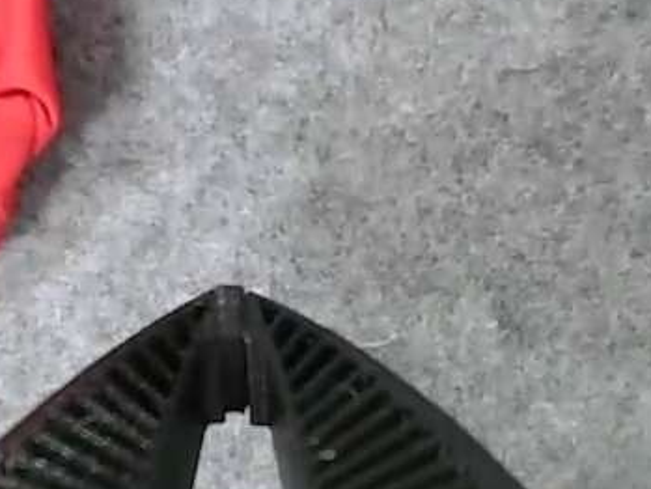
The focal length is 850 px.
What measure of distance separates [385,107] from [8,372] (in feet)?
0.272

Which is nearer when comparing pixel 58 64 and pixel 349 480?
pixel 349 480

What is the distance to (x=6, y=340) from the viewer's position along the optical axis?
0.504ft

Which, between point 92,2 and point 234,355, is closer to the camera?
point 234,355

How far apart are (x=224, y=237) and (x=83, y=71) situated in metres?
0.039

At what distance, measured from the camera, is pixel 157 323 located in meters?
0.117

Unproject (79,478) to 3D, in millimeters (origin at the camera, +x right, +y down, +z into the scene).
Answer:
(-26, 25, 91)

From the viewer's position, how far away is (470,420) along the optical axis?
0.153 m

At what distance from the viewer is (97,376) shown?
0.351 ft

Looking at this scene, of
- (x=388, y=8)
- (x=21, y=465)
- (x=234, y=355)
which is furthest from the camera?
(x=388, y=8)

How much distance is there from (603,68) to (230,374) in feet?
0.263

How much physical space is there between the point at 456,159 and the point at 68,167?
0.225 ft

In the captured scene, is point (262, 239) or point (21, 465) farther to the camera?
point (262, 239)

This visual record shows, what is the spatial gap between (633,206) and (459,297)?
33 mm

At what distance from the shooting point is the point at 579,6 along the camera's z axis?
142mm

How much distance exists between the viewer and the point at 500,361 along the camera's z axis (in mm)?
151

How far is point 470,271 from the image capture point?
0.489 ft

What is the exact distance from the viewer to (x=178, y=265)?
0.494ft

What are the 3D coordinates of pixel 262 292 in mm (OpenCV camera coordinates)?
(-11, 8, 151)

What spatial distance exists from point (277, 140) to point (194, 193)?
0.017 metres

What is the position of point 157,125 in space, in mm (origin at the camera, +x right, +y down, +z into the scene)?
(-30, -21, 147)

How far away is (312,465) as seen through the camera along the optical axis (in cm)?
9.7

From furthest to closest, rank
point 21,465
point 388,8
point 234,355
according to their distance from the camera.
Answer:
1. point 388,8
2. point 234,355
3. point 21,465
